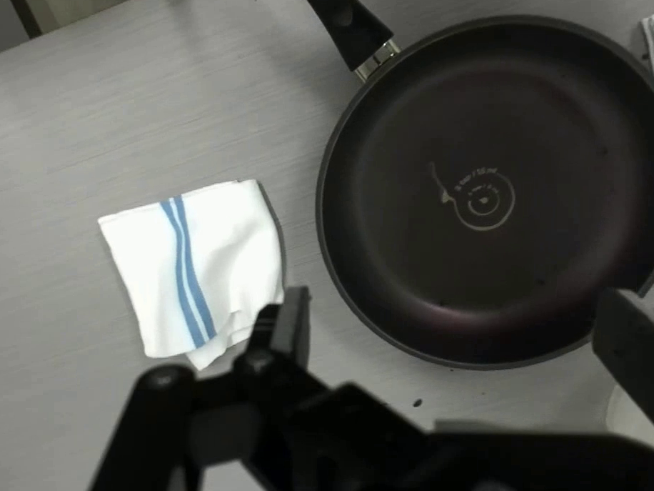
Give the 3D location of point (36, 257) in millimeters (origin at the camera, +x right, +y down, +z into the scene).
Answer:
(-293, 12, 545)

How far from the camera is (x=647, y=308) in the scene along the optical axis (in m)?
0.143

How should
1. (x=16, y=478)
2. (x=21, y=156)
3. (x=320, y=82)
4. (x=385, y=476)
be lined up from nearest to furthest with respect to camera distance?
(x=385, y=476) → (x=320, y=82) → (x=21, y=156) → (x=16, y=478)

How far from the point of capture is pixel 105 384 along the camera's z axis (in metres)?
0.600

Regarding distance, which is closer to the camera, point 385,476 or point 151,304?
point 385,476

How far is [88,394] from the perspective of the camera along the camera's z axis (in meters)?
0.606

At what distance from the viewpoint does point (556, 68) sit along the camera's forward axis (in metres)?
0.419

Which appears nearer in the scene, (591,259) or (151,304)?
(591,259)

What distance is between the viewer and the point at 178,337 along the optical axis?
0.499 metres

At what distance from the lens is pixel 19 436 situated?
0.635 metres

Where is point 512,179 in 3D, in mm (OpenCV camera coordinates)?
(167, -60, 463)

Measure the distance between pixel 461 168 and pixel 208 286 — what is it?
0.254 meters

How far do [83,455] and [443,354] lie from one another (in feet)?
1.490

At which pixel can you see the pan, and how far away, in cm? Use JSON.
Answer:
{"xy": [501, 189], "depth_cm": 46.7}

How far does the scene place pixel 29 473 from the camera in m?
0.657

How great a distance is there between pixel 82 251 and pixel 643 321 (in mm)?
522

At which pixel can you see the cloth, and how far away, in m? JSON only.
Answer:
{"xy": [193, 269], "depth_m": 0.483}

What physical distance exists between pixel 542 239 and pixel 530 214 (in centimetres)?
2.9

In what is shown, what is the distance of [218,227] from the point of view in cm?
47.7
